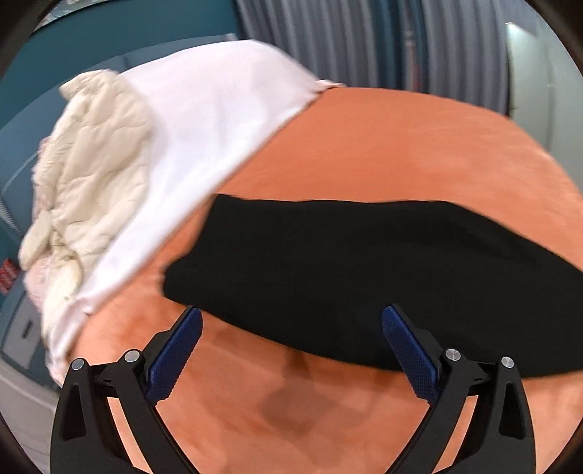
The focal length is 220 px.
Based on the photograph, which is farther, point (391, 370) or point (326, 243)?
point (326, 243)

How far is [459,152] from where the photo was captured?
1.294 ft

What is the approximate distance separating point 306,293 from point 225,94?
57.8cm

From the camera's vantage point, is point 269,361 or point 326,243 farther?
point 326,243

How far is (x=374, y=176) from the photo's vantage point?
35.0 cm

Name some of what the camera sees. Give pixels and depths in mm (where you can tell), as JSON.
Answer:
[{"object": "cream quilted cloth", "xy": [87, 174]}, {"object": "black pants", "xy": [365, 269], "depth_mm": 204}, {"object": "white sheet", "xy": [204, 146], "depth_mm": 452}, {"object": "orange cover", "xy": [400, 146], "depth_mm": 430}]

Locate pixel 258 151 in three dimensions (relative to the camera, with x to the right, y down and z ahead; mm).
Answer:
(-81, -221, 500)

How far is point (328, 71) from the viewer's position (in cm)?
149.2

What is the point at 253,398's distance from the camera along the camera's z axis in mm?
148

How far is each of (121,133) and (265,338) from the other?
46.9cm

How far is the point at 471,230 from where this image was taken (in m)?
0.202

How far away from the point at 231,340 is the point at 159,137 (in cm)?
48.0

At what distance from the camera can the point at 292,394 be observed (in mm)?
148

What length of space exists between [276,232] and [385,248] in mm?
118

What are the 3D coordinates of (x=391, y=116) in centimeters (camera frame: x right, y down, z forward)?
(32.8, -42.5, 61.3)

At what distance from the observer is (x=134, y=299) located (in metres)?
0.236

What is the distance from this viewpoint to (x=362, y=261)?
20.9cm
